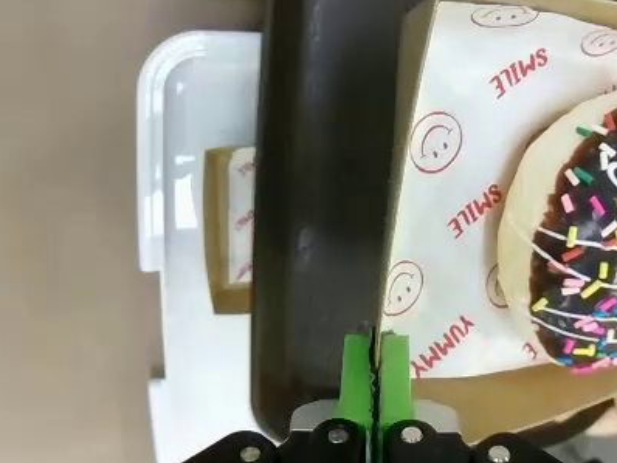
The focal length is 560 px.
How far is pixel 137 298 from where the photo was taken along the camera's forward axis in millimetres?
451

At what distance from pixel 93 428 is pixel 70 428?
23mm

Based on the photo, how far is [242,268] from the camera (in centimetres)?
45.5

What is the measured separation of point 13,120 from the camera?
392 millimetres

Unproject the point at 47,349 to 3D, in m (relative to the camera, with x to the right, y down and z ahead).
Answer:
(-0.229, 0.104, 0.449)

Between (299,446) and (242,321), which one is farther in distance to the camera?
(242,321)

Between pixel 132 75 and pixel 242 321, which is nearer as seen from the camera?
pixel 132 75

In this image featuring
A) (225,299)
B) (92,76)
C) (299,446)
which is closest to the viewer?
(299,446)

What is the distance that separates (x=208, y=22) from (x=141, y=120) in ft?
0.296

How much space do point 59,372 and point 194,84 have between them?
0.909 ft

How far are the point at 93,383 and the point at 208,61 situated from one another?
294mm

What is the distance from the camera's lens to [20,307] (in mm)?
434

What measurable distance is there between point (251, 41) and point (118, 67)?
10.5 cm

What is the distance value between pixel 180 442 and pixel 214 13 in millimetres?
368

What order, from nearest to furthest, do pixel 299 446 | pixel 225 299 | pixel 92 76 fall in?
pixel 299 446 → pixel 92 76 → pixel 225 299

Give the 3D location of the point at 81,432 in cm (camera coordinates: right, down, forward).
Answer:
(-21.5, 19.0, 47.7)

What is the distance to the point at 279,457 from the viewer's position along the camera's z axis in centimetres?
9.8

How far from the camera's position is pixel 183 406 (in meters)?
0.478

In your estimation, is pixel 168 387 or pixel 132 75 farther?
pixel 168 387

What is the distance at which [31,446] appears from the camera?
0.473m

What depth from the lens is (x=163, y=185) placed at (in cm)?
41.5

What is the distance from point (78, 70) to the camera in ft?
1.287

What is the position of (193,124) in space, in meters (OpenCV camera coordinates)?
(-0.087, -0.079, 0.410)
